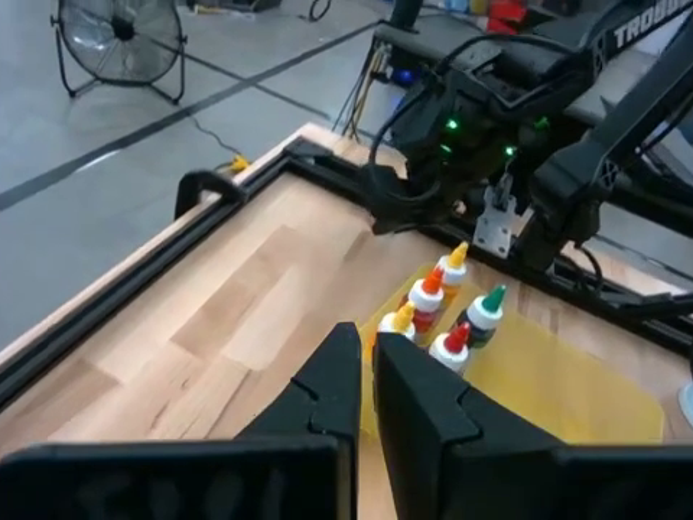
closer: point 263,213 or point 464,350: point 464,350
point 192,158 to point 565,301 straight line: 193.8 cm
estimated depth of point 465,282: 60.2 cm
point 628,91–point 465,282 distance: 27.9 cm
spatial distance point 659,68 to point 263,213: 46.7 cm
measured depth of point 192,158: 219.1 cm
